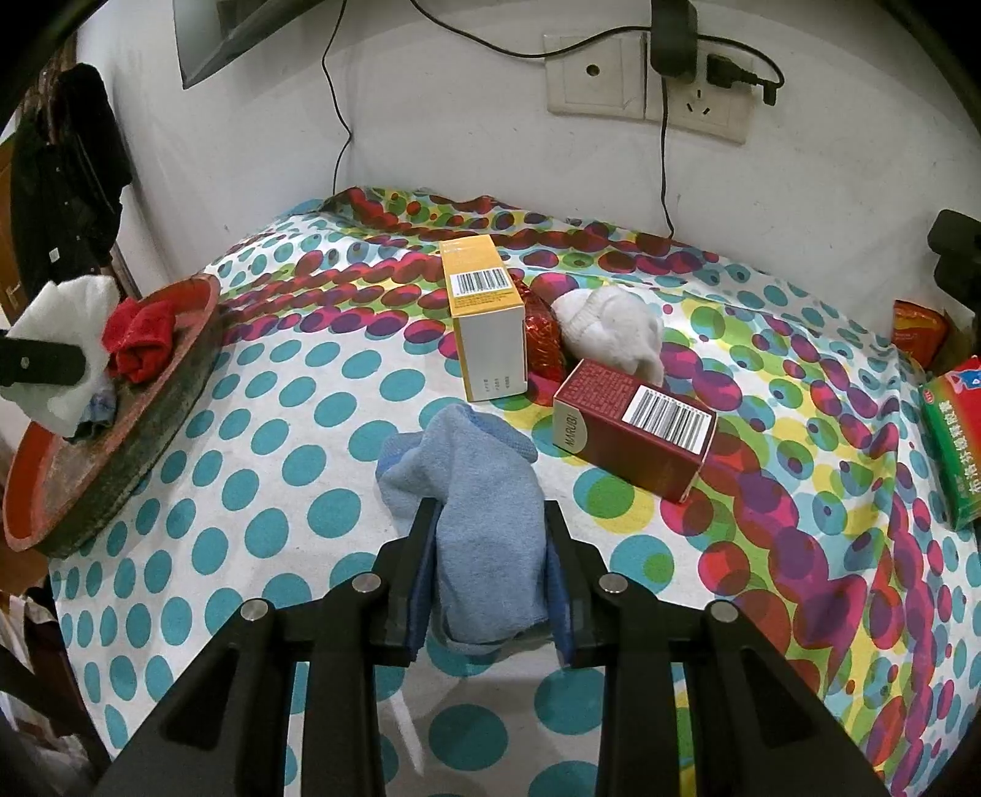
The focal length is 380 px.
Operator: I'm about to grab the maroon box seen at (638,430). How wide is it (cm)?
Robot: 3.9 cm
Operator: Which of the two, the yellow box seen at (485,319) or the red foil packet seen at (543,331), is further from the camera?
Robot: The red foil packet
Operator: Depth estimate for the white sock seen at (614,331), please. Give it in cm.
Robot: 15.3 cm
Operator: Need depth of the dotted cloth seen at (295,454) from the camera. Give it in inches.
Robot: 6.7 in
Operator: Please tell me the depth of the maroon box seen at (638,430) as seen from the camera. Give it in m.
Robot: 0.128 m
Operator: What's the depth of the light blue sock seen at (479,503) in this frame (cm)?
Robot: 10.1 cm
